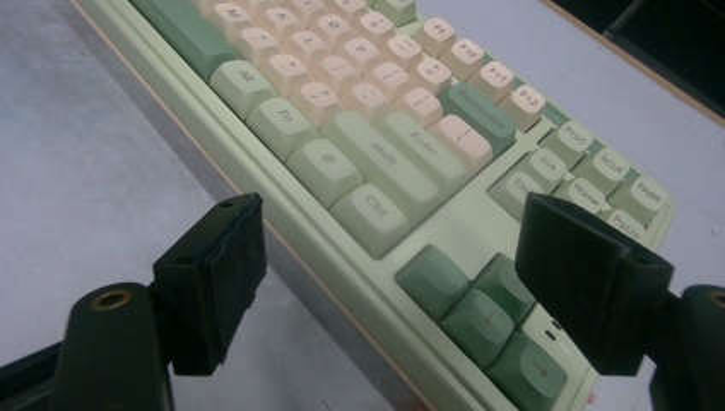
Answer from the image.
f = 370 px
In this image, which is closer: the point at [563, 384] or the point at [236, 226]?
point at [236, 226]

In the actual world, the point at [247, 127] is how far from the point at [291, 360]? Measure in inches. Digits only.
3.2

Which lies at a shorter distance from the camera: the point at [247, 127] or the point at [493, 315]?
point at [493, 315]

